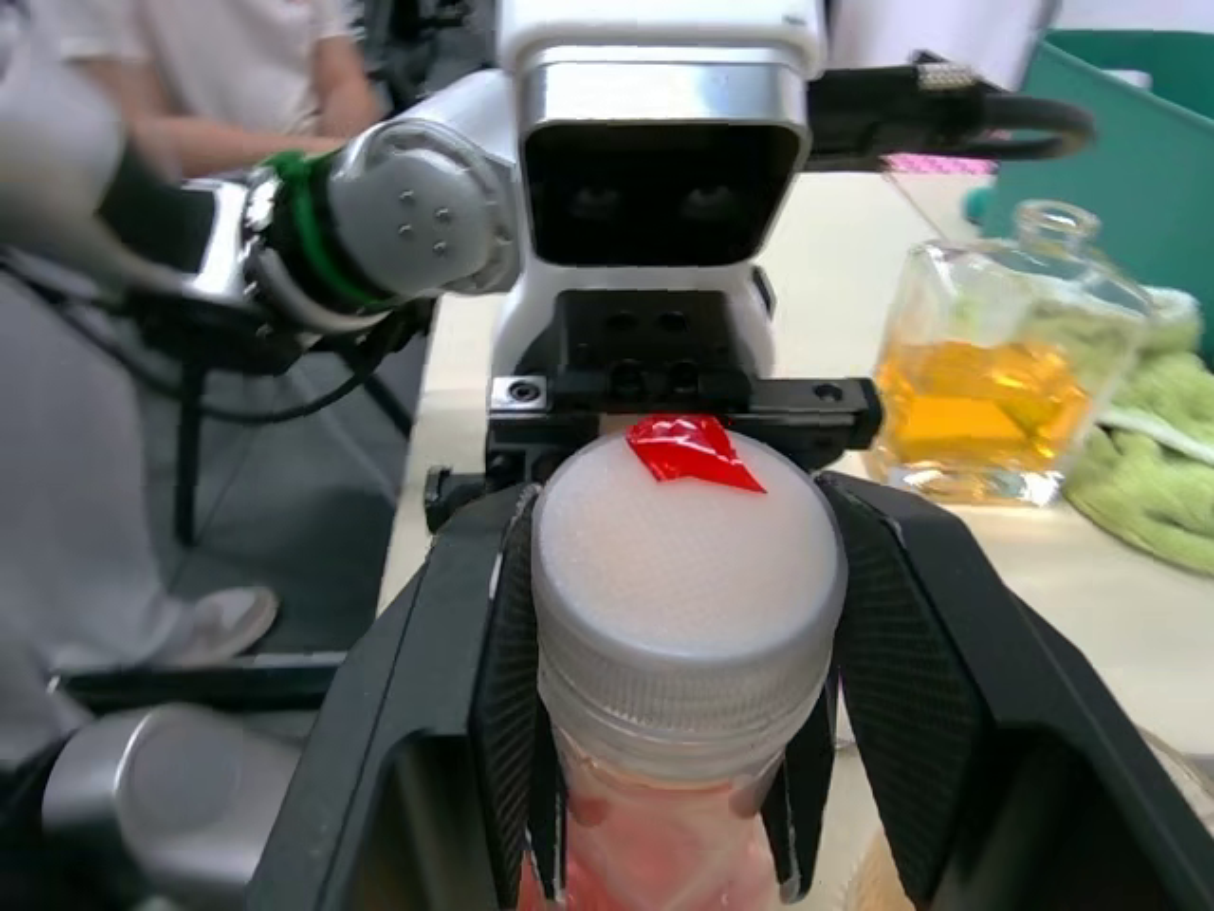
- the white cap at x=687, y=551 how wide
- I'd put it at 3.3 centimetres.
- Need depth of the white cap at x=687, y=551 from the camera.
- About 8.2 centimetres from the camera.
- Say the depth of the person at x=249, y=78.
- The camera is 97.1 centimetres from the person at x=249, y=78.
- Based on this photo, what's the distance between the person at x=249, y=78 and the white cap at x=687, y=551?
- Best guess: 112.8 centimetres.
